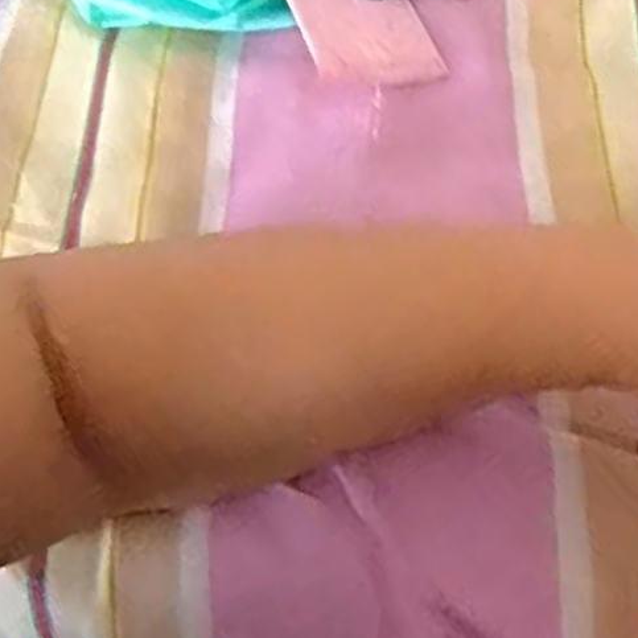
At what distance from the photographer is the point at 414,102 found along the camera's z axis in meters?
0.40

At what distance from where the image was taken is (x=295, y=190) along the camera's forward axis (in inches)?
15.02

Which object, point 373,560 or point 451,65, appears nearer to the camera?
point 373,560

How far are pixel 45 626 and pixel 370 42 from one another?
25.3 centimetres

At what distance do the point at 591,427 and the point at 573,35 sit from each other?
175 millimetres

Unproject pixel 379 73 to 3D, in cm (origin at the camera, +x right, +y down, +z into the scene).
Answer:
(2.5, -10.1, 39.5)

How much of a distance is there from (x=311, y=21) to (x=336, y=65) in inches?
0.94

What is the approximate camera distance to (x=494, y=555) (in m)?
0.33

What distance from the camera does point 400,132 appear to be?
390 mm

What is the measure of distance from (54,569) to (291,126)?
0.18 m

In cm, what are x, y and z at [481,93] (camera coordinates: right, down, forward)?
(6.8, -9.5, 40.5)

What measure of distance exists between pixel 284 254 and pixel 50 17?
0.678ft

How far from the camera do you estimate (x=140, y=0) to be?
16.20 inches

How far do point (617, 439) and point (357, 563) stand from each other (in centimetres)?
9.8

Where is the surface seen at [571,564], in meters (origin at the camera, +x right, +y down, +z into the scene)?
(0.081, 0.078, 0.334)

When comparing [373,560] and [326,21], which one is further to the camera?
[326,21]

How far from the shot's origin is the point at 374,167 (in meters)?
0.39

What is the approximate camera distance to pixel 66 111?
405 mm

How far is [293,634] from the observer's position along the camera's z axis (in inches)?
13.46

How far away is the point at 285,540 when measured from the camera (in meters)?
0.34
